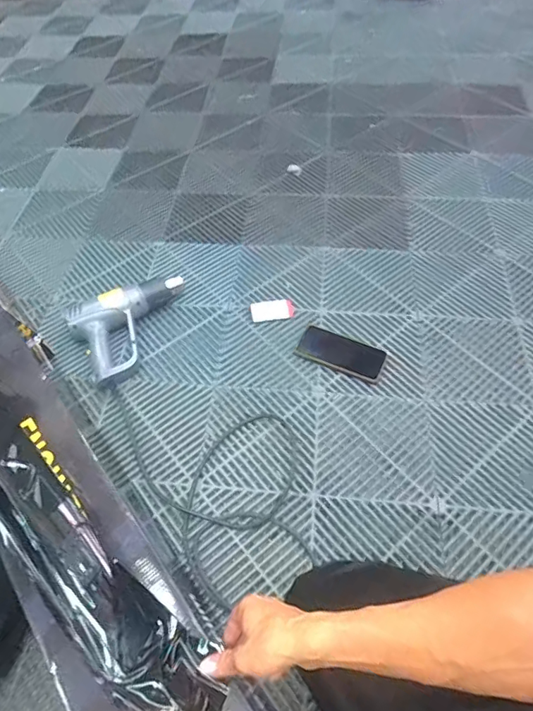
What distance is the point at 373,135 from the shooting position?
152.4 centimetres

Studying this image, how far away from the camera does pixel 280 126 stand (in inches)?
59.96

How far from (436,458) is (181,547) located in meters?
0.45

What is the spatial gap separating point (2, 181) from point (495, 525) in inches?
60.11

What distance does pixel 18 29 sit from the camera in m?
2.21

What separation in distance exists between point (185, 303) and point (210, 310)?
0.06m

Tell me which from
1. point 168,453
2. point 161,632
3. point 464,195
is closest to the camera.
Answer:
point 161,632

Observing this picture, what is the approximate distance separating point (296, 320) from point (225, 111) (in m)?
0.99

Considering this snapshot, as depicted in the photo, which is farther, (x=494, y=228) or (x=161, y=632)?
(x=494, y=228)

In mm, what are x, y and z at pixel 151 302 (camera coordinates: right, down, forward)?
(-240, -110, 1006)

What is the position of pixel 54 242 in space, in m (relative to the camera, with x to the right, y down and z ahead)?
(-0.541, -0.289, 1.226)

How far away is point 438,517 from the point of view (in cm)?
77.2

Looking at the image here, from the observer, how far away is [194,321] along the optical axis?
1032 millimetres

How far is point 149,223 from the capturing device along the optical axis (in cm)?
124.0

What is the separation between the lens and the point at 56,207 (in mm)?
1327

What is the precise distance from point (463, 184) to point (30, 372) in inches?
45.93

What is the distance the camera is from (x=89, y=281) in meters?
1.12

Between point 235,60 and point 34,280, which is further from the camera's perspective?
point 235,60

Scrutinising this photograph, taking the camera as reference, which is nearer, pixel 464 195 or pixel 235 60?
pixel 464 195

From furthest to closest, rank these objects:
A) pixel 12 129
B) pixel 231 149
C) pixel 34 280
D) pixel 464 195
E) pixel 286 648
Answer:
1. pixel 12 129
2. pixel 231 149
3. pixel 464 195
4. pixel 34 280
5. pixel 286 648

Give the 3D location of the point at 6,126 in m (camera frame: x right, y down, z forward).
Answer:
(-0.863, -0.760, 1.594)

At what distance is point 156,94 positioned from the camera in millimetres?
1720

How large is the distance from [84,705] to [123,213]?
1089 millimetres
